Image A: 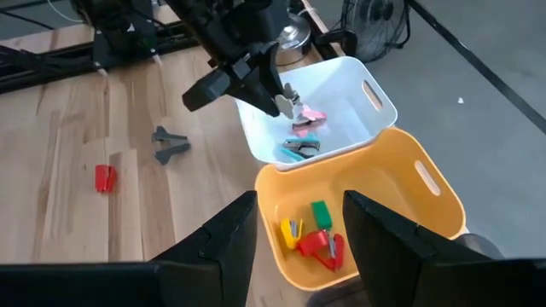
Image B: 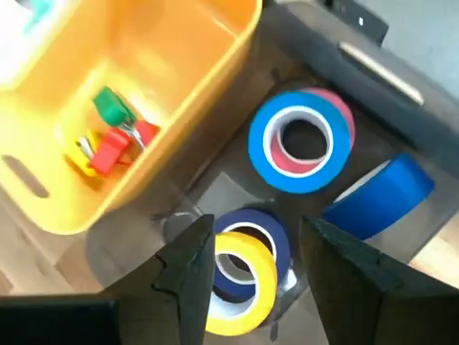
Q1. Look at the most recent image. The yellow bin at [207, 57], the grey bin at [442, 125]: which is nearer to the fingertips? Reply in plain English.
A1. Nearer: the grey bin

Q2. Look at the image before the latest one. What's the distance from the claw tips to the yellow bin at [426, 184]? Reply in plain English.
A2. My estimate: 27.8cm.

